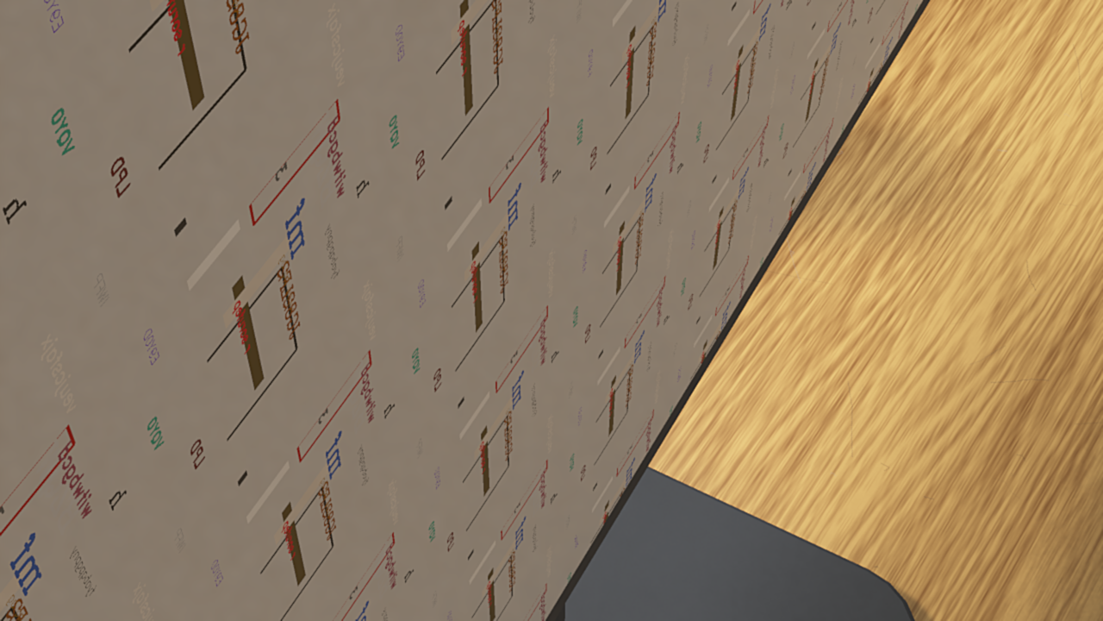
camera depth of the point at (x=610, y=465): 18.5 in
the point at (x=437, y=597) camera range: 15.0 in
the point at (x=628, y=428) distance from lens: 18.6 in
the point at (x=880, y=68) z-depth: 22.9 in
